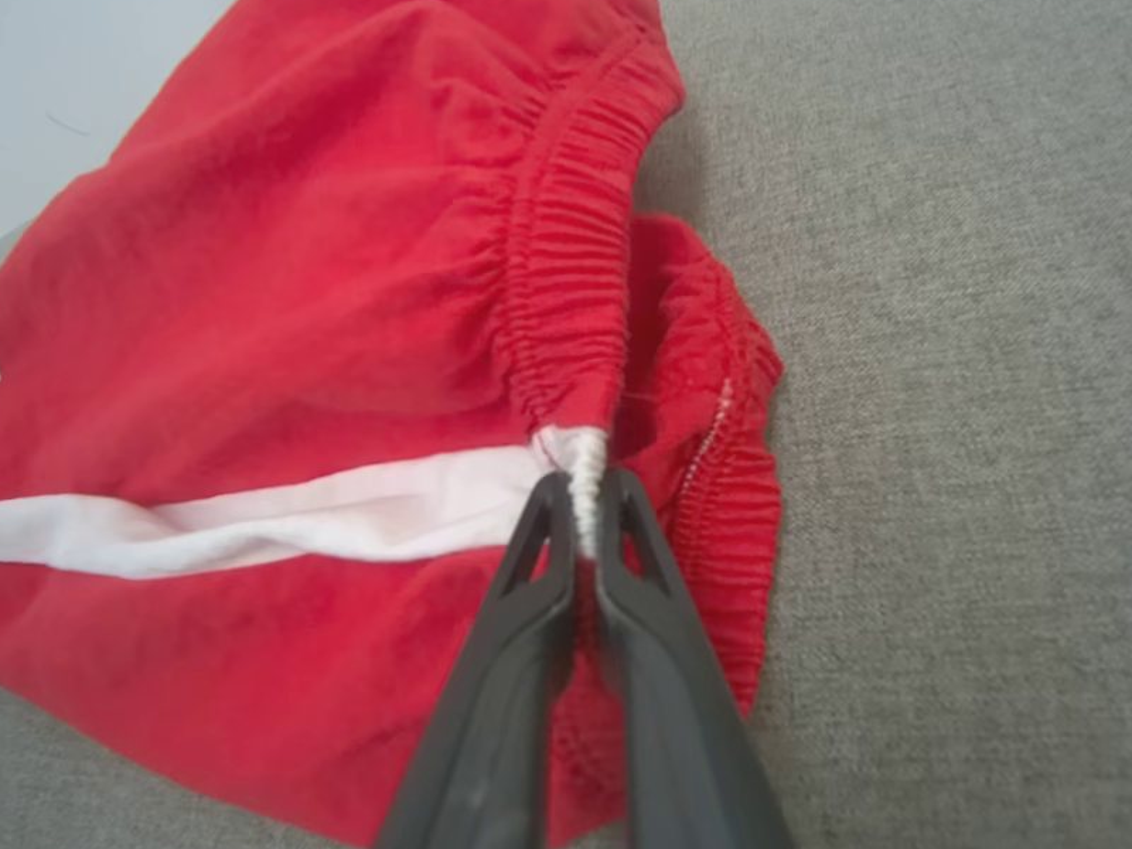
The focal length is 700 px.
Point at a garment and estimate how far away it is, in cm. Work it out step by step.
Location: (270, 307)
Opposite edges: (163, 776), (678, 77)
Apparent size = √((678 − 163)² + (776 − 77)²) = 868 px
Actual size ≈ 18.0 cm
Distance from the camera = focal length × actual size / apparent size = 700 × 18.0 / 868 = 14.5 cm
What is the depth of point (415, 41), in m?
0.139
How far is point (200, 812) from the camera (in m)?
0.135
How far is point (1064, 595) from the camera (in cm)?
9.7
